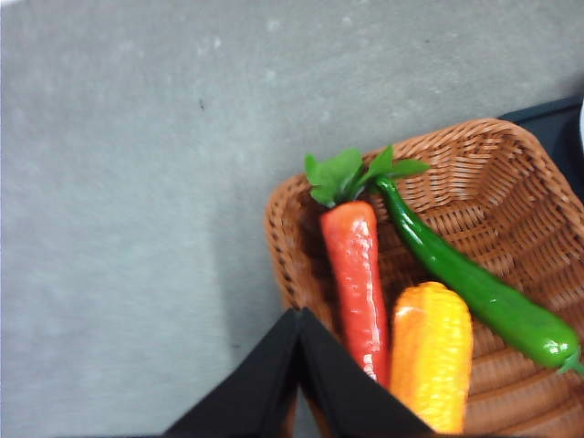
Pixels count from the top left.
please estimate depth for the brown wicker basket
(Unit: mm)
It's 316 mm away.
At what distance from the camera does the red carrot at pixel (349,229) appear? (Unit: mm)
Somewhere near 271 mm.
